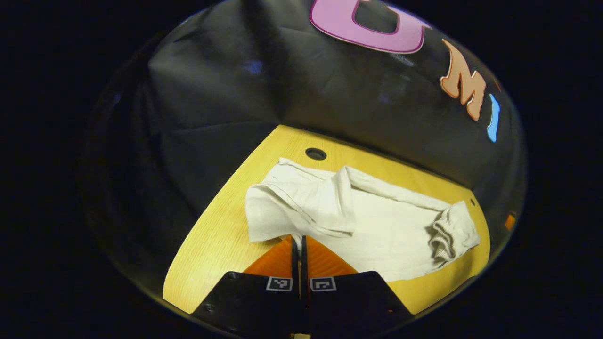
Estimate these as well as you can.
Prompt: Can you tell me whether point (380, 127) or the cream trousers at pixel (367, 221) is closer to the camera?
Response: the cream trousers at pixel (367, 221)

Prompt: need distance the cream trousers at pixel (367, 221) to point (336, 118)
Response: 31.6 centimetres

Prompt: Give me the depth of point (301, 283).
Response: 6.9 centimetres

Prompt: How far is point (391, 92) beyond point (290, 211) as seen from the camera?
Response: 7.5 centimetres

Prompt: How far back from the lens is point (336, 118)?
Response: 39.5 centimetres

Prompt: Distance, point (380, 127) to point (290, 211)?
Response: 36.8 centimetres

